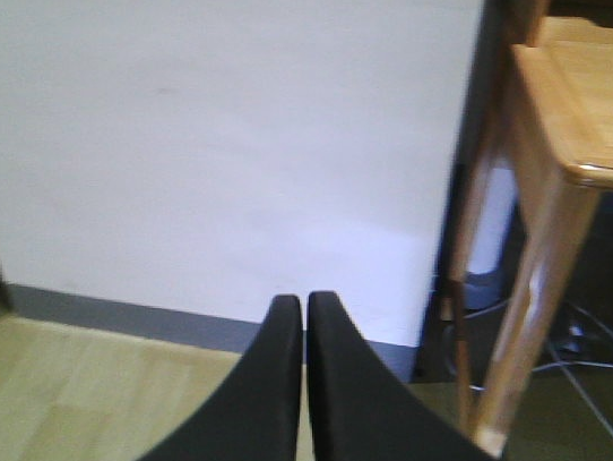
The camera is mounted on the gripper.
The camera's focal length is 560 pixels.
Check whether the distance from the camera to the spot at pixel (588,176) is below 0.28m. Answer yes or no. No
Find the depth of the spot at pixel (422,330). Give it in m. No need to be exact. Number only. 1.14
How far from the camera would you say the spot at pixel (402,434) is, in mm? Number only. 71
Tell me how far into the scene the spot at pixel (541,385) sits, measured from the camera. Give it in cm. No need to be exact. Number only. 124
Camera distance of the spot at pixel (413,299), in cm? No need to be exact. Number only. 107
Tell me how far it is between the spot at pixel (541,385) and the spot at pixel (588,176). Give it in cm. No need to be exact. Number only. 85
